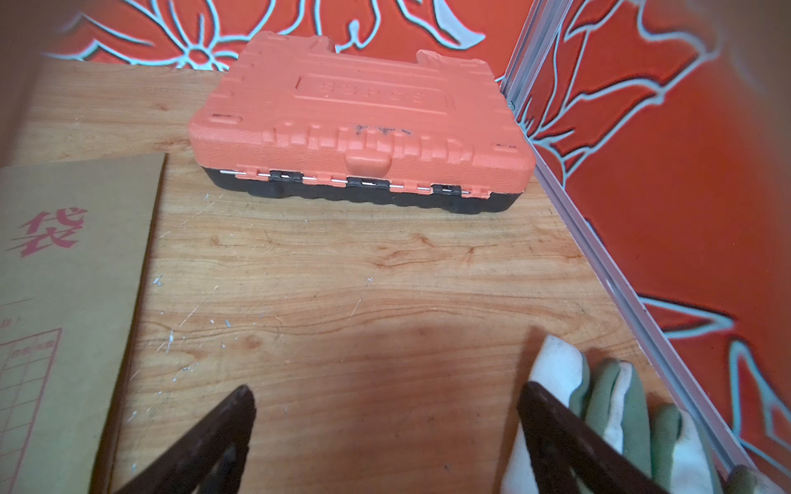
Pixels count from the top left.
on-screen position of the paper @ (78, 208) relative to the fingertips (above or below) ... above
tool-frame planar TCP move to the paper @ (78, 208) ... left 23.3 cm, up 1.5 cm
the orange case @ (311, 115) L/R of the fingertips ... left
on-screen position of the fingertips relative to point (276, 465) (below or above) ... above
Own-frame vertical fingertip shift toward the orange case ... up
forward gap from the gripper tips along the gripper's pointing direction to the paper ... 13.1 cm
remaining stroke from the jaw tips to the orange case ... 17.3 cm
